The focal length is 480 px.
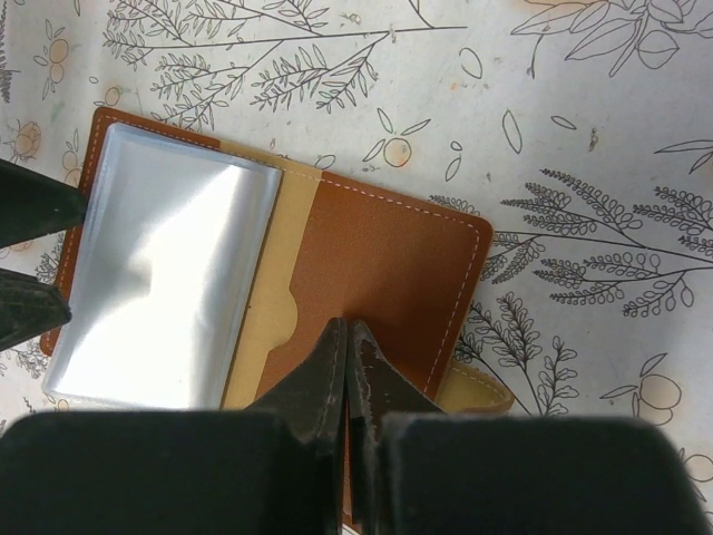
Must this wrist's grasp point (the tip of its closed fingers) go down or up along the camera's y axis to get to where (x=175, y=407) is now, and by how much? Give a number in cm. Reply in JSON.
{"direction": "down", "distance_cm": 3.1}

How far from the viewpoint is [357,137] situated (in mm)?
158

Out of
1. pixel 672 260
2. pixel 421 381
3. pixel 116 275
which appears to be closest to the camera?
pixel 672 260

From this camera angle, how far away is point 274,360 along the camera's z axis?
165 mm

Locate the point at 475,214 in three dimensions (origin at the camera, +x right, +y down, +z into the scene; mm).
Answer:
(35, -16, 143)

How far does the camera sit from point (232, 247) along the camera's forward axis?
0.16m

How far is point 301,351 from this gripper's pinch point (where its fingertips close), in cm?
2.2

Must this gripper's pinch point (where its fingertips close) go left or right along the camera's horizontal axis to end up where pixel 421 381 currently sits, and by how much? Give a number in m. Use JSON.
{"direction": "right", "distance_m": 0.022}

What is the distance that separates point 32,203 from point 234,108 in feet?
0.26

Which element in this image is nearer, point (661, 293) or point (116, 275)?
point (661, 293)

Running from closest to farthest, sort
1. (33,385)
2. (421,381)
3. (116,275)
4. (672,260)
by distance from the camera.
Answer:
(672,260)
(421,381)
(116,275)
(33,385)

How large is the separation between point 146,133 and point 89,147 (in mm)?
49

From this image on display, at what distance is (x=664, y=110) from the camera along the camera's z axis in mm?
124

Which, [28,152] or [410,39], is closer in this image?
[410,39]

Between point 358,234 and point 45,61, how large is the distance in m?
0.18

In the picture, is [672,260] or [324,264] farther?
[324,264]

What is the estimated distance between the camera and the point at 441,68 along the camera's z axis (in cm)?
14.7

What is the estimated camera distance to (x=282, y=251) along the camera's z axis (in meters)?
0.16

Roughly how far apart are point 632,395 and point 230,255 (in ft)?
0.42

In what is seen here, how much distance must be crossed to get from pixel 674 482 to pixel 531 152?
0.391ft

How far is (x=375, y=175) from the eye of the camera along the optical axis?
0.509 ft

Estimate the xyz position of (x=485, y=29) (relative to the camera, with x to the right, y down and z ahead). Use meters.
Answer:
(0.038, -0.070, 0.142)

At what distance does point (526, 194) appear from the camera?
0.14 meters

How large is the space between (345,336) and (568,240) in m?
0.07

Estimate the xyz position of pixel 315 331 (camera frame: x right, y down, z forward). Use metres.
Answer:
(-0.014, 0.021, 0.159)

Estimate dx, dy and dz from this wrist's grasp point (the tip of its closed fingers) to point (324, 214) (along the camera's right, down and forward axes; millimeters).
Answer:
(-8, -37, 9)

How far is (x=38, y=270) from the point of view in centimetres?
22.1
